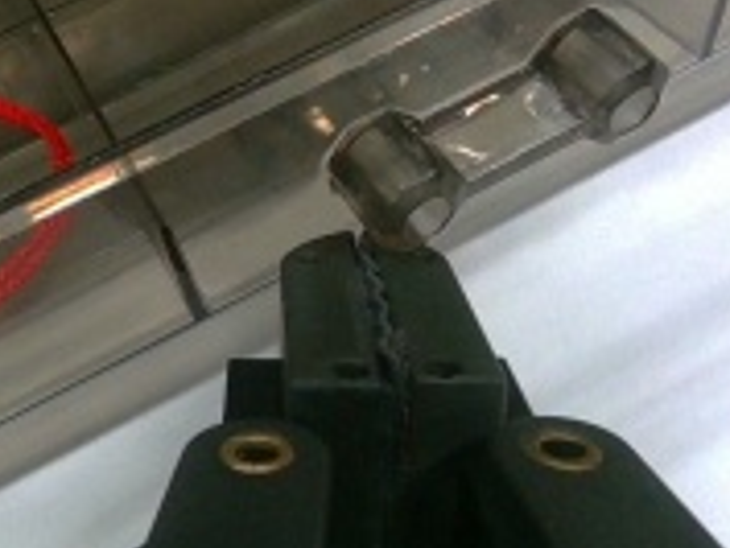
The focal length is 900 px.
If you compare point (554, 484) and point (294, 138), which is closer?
point (554, 484)

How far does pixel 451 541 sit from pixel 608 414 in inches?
2.75

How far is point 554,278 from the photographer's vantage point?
0.483 feet

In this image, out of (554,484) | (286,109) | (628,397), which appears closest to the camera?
(554,484)

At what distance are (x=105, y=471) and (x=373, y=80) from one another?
0.078 metres

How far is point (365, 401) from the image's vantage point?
6.8cm

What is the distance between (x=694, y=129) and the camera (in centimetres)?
16.1

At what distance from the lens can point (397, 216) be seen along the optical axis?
9.0 centimetres

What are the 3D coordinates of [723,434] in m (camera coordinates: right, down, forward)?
(0.050, 0.023, 0.131)

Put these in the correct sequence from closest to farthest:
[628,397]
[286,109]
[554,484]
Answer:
[554,484], [286,109], [628,397]

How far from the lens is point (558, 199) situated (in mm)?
156

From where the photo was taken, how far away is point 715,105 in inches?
6.45

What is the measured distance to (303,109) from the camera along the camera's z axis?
8.9 centimetres

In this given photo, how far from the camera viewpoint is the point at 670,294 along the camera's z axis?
0.472ft

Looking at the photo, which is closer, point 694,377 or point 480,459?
point 480,459

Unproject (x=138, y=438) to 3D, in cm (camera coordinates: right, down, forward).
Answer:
(-3.5, 2.6, 13.7)

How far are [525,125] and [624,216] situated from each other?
2.42 inches

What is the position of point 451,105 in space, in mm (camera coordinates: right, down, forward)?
(9, -18, 95)

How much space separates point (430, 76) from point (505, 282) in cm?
6.0

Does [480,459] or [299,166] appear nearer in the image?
[480,459]

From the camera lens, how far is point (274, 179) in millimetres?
93

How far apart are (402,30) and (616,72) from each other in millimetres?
23
